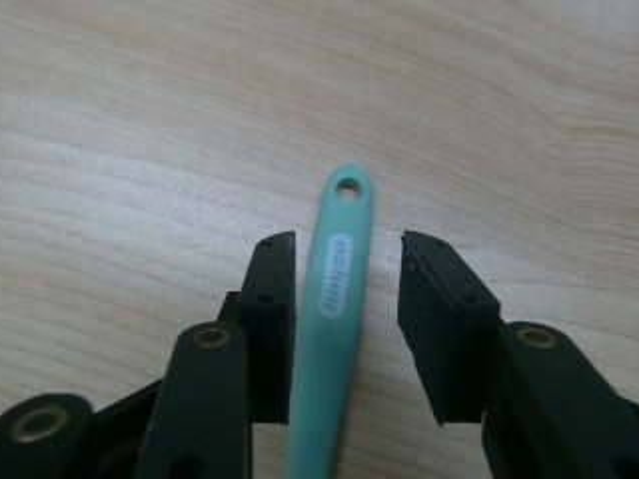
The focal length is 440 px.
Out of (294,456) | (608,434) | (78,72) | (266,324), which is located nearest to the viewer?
(608,434)

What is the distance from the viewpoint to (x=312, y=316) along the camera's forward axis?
0.127m

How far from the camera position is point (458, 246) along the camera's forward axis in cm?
13.9

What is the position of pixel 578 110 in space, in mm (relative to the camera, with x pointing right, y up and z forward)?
(87, 43, 147)

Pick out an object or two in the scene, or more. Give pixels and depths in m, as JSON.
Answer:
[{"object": "teal utensil handle", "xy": [336, 330], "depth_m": 0.126}]

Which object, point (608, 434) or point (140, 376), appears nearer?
point (608, 434)

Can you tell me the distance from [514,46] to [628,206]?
65 mm

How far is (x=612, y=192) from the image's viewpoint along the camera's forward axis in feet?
0.467

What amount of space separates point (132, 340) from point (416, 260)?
92 mm

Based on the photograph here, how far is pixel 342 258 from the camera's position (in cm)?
13.0

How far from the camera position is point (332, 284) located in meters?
0.128

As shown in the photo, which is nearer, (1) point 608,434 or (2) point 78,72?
(1) point 608,434

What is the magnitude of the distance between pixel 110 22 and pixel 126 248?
0.081m

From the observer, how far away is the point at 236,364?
0.204 feet

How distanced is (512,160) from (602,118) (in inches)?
1.37

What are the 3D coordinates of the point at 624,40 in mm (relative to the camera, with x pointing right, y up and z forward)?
(105, 69, 150)

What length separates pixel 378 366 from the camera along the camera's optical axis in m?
0.132

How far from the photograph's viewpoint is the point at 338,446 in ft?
0.420
